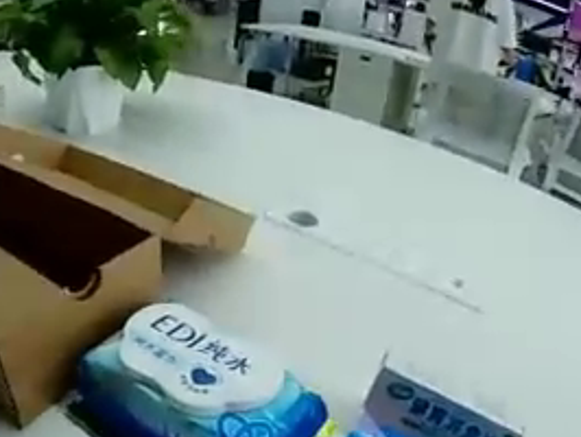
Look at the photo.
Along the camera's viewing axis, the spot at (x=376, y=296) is 18.7 in out.
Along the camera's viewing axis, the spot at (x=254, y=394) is 9.7 in out.
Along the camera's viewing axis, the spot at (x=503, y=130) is 74.5 in out.
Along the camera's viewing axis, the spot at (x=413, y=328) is 17.2 in out.
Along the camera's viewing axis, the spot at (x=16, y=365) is 9.0 in out.
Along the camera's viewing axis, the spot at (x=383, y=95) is 124.8 in out.
